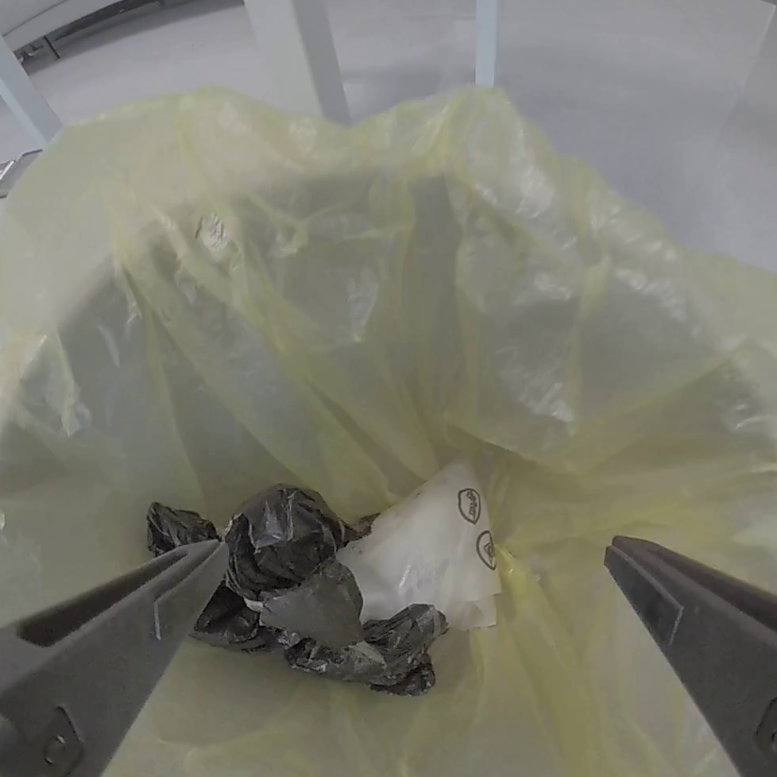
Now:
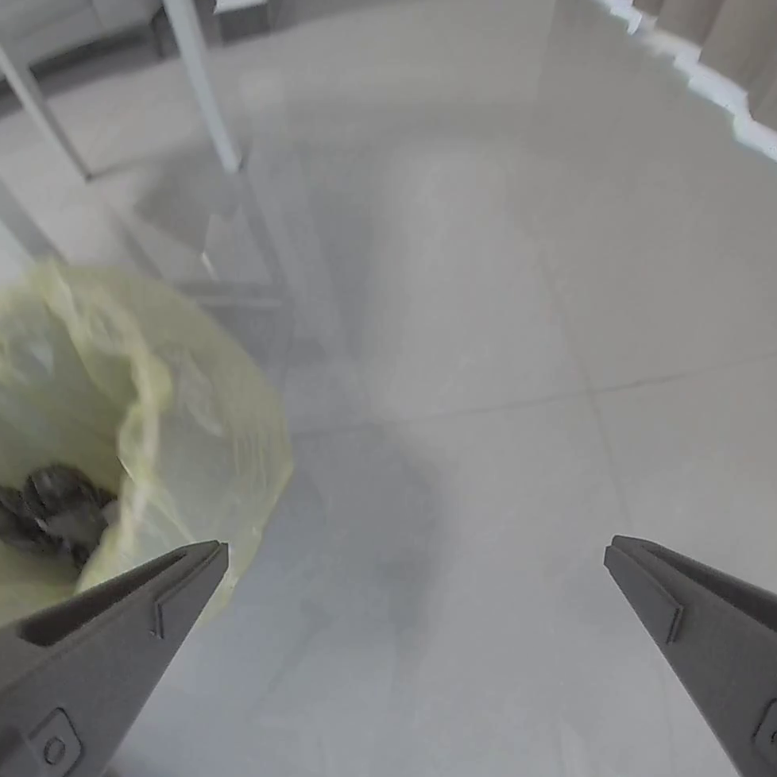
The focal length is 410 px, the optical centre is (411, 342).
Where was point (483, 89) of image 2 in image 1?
[753, 90]
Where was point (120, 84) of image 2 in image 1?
[327, 2]
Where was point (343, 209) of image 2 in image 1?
[630, 180]
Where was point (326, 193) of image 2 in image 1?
[607, 157]
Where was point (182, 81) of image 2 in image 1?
[404, 8]
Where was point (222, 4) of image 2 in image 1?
out of view
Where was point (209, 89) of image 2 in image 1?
out of view
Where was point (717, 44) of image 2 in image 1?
out of view
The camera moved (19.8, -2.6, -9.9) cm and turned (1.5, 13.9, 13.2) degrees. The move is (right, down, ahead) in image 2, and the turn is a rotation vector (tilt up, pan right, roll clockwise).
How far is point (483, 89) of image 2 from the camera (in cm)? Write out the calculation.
In image 1: (753, 90)
Lens distortion: too large to triangulate
Estimated depth ≈ 74.5 cm
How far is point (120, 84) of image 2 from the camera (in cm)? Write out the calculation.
In image 1: (327, 2)
Lens distortion: too large to triangulate
Estimated depth ≈ 81.6 cm
